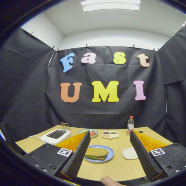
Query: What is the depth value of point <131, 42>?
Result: About 4.5 feet.
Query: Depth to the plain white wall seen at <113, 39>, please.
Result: About 5.0 feet.
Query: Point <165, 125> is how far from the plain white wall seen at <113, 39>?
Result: About 7.2 feet.
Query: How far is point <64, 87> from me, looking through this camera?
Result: About 3.8 feet.
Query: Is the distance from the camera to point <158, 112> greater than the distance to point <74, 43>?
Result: No.
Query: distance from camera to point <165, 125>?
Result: About 2.5 feet.
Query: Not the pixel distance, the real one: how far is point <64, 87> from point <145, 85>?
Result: About 3.7 feet.
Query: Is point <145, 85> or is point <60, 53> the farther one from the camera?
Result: Point <60, 53>.
